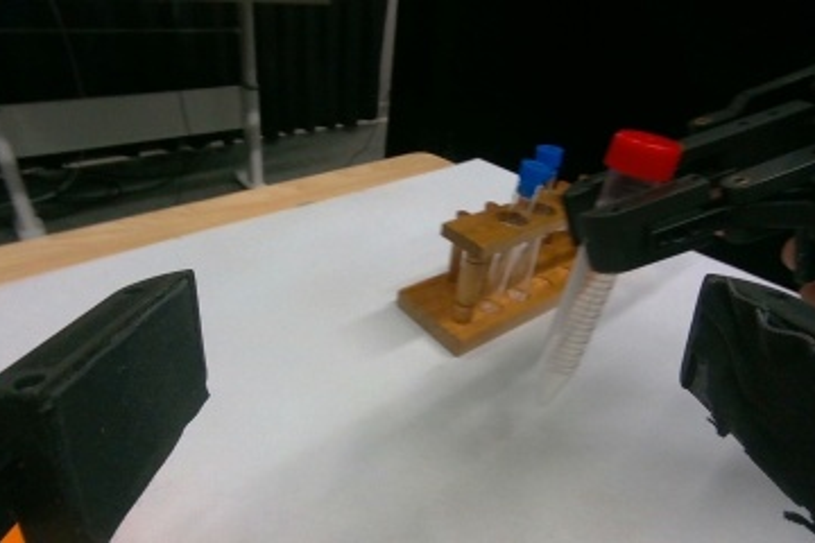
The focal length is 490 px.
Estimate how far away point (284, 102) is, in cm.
233.0
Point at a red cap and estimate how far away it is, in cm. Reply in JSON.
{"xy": [644, 152], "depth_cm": 16.2}
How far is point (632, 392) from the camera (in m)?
0.32
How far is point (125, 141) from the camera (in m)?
1.58
